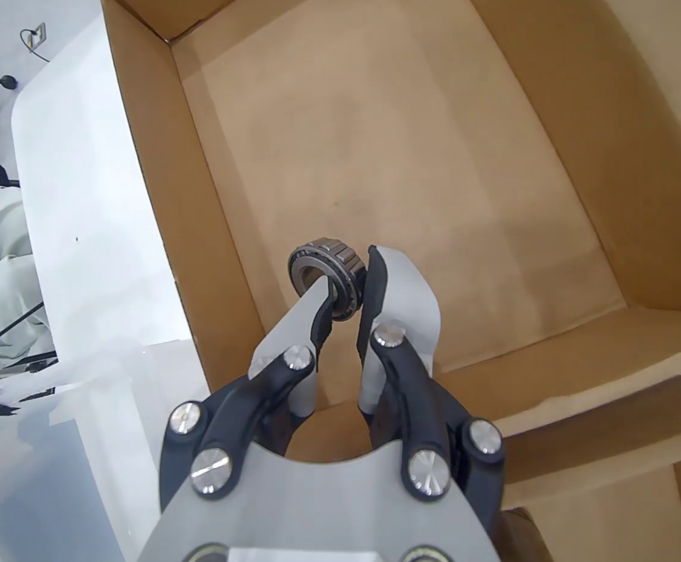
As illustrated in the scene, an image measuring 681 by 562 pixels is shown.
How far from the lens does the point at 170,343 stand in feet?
0.71

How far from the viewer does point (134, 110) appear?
0.15m

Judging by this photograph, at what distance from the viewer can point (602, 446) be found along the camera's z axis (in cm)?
10.0

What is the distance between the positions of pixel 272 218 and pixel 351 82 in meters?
0.10

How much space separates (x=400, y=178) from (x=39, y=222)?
1.110ft

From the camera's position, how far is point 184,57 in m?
0.21

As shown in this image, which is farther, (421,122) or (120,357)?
(120,357)

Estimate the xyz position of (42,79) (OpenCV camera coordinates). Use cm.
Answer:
(-30.5, -20.6, 25.6)

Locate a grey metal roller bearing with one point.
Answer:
(326, 268)

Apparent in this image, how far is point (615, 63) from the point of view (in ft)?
0.31

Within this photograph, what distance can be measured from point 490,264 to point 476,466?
12.0 cm

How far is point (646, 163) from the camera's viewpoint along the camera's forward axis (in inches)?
3.97

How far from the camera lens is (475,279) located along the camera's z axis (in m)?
0.16

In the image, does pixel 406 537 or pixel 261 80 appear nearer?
pixel 406 537

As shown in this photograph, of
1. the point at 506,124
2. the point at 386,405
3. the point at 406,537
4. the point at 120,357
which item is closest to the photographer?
the point at 406,537

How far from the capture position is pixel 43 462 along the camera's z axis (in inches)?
10.09

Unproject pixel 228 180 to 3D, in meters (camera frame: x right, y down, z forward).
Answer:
(-0.079, -0.071, 0.198)

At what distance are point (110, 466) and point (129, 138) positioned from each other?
0.913 ft
